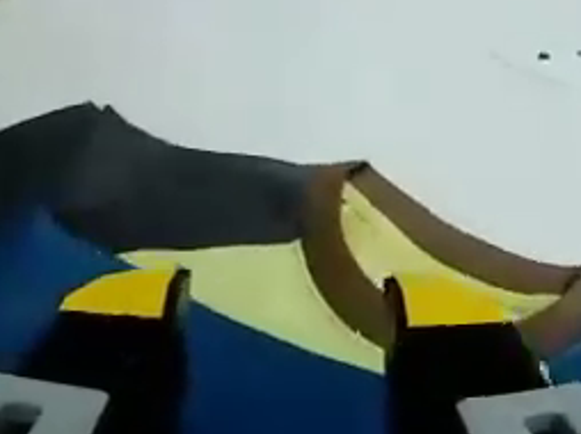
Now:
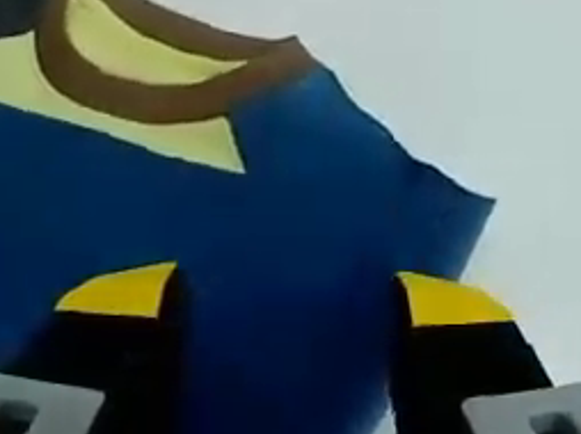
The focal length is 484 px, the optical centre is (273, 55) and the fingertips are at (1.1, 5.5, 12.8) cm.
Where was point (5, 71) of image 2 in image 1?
[271, 291]
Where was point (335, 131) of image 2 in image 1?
out of view
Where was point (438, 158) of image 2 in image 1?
out of view
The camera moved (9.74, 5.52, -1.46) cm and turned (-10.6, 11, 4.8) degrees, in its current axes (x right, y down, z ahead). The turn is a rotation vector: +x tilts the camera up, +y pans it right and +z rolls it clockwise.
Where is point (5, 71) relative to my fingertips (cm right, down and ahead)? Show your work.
Match in image 1: (271, 291)
Lens distortion: too large to triangulate
Depth ≈ 20.0 cm
Right of the camera ≈ -12.4 cm
Down from the camera ≈ 0.8 cm
Offset = (right, down, depth) − fingertips = (-12.4, 0.8, 20.0) − (1.1, 5.5, 12.8) = (-13.5, -4.7, 7.2) cm
Is that point where the fingertips would close? no
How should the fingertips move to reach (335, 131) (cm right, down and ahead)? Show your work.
Match in image 1: out of view, so can't triangulate
Depth ≈ 17.7 cm
Right of the camera = (x − centre x) × depth / focal length = (335 − 273) × 17.7 / 484 = 2.3 cm
Down from the camera = (y − centre y) × depth / focal length = (131 − 55) × 17.7 / 484 = 2.8 cm
Offset = (right, down, depth) − fingertips = (2.3, 2.8, 17.7) − (1.1, 5.5, 12.8) = (1.2, -2.7, 4.9) cm
Is that point where the fingertips would close? no
